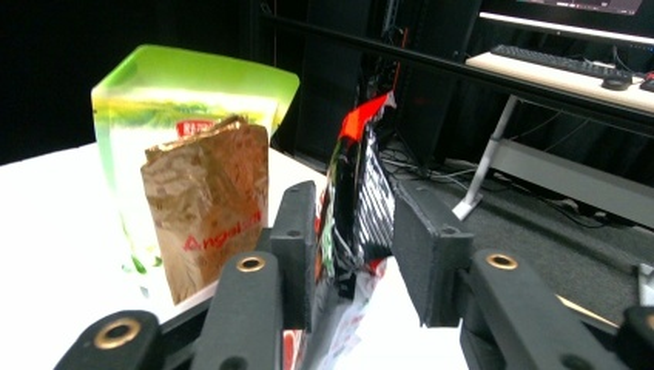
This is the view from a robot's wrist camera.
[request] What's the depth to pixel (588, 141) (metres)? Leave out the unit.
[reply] 1.60
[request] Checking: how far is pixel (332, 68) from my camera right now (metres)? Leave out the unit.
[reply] 1.53
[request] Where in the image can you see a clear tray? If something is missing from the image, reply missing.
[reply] missing
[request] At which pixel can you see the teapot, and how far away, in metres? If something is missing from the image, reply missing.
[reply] missing
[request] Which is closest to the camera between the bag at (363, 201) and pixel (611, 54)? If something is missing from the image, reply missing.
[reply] bag at (363, 201)
